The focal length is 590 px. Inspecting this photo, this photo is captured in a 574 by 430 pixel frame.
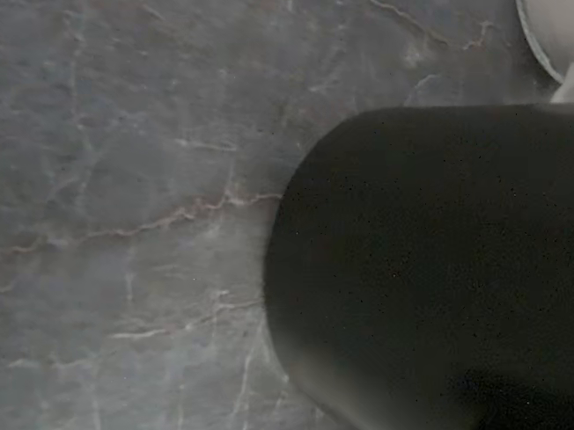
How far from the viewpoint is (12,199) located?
0.387 ft

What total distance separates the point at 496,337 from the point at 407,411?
2.6cm

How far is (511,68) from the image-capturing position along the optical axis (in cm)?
18.9

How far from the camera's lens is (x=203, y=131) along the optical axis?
5.32 inches

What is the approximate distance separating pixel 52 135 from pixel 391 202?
6.5cm

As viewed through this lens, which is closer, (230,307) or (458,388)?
(458,388)

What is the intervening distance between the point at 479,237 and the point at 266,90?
0.068 meters

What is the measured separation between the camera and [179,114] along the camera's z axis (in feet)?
0.432

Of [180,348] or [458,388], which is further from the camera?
[180,348]

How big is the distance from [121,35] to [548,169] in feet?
0.284

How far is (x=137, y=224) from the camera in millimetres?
131

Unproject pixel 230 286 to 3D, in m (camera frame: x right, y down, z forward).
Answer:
(-0.012, 0.014, 0.144)

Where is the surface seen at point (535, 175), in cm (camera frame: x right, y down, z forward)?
(4.0, -0.6, 9.0)

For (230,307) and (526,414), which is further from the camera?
(230,307)

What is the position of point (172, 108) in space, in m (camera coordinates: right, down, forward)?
(-0.024, -0.022, 0.131)

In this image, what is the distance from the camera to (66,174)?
0.400ft

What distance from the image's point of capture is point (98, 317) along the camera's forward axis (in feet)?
0.424

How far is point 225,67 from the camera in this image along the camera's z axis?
0.445 feet

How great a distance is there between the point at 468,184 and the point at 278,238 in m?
0.055

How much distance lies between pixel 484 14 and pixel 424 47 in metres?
0.030

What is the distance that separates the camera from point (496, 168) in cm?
9.7
